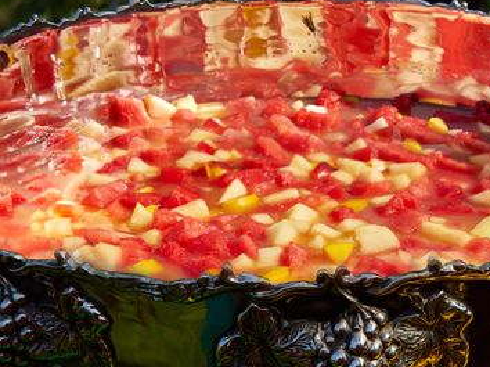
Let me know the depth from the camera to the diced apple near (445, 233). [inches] 31.9 in
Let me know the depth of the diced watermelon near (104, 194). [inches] 34.7 in
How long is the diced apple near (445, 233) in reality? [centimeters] 2.4 cm
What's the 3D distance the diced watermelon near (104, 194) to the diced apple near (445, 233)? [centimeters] 18.7 cm
